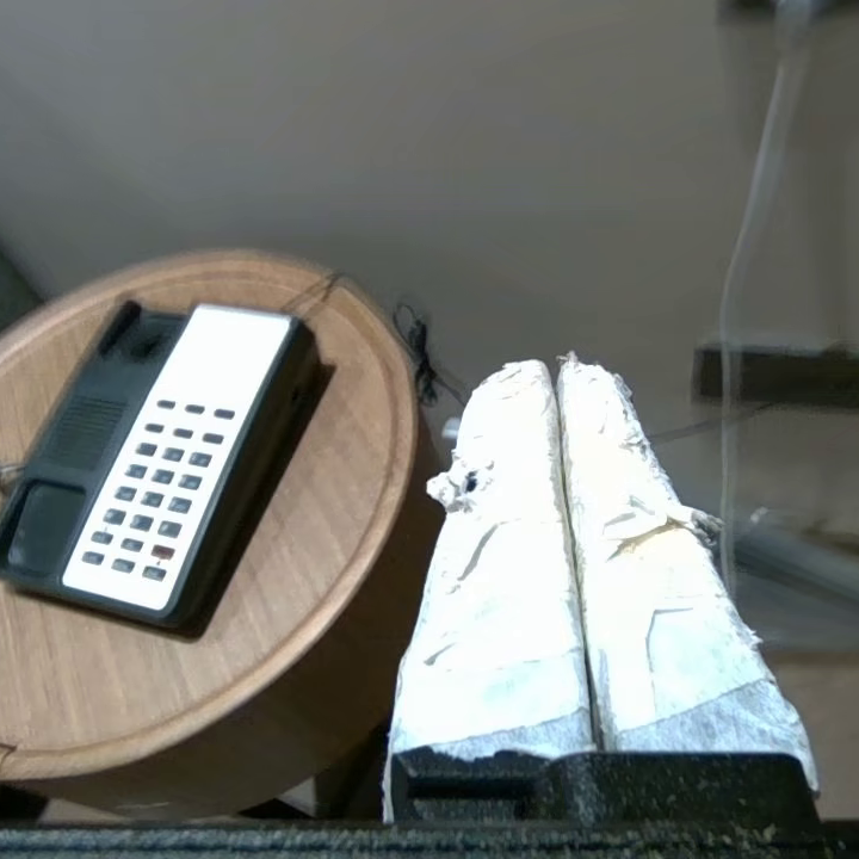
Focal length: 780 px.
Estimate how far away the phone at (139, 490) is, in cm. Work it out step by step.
Actual span ~ 20.8 cm
Edge pixels: (83, 605), (230, 307)
Apparent span = sqrt((230 - 83)**2 + (605 - 307)**2) = 332 px
Distance from the camera = focal length * actual span / apparent span = 780 * 20.8 / 332 = 48.9 cm
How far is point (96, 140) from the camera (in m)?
0.701
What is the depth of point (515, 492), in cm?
9.0
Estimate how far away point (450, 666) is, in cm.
7.4
